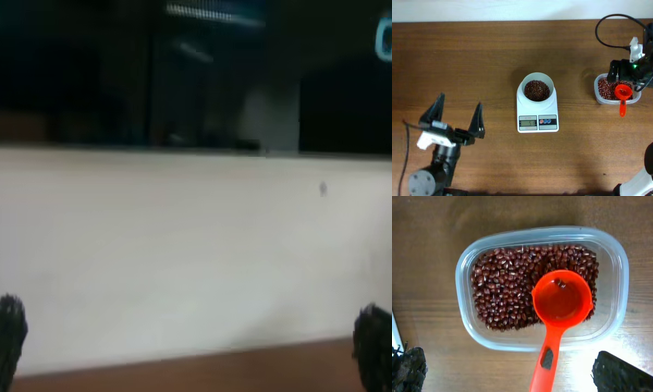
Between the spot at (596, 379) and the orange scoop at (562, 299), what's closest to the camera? the spot at (596, 379)
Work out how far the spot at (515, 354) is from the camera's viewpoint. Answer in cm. 27.1 centimeters
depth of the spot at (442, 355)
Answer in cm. 28.1 centimeters
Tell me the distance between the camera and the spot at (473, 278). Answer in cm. 18.0 centimeters
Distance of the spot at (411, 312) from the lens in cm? 26.5 centimeters
